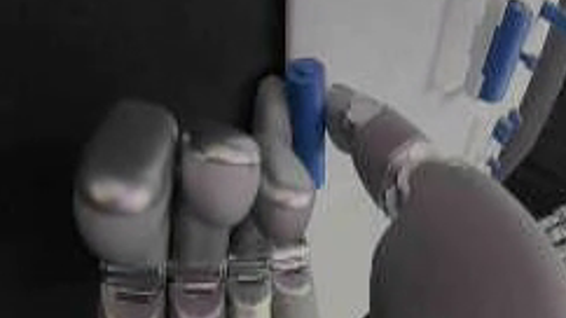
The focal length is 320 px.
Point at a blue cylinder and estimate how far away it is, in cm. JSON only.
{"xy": [501, 59], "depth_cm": 19.3}
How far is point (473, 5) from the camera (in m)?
0.191
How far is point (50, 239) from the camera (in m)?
0.096
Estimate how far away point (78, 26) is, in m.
0.072
